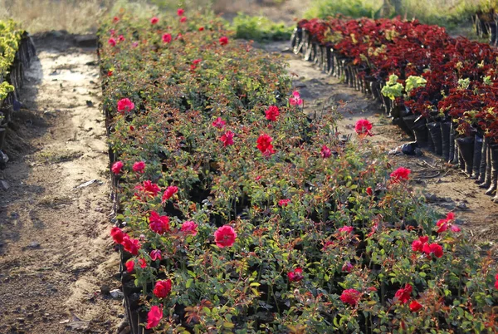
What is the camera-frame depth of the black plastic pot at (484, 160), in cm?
533.6
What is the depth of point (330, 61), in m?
9.41
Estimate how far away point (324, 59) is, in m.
9.64
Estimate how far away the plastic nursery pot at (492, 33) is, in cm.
1064.1
